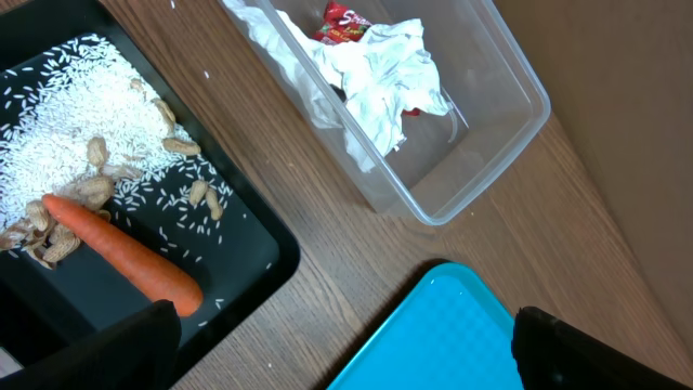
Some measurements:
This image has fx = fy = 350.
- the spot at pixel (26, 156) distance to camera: 26 centimetres
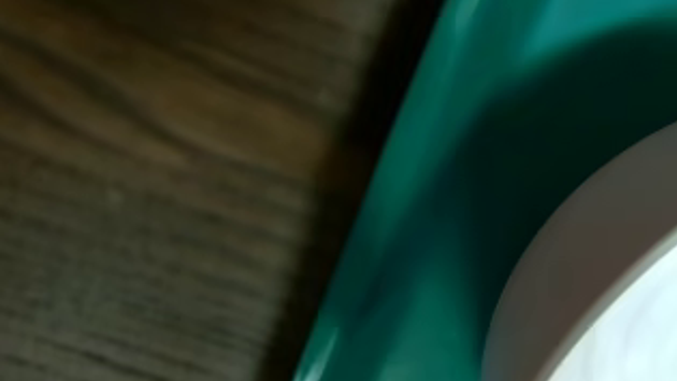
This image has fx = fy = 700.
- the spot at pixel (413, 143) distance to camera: 12 centimetres
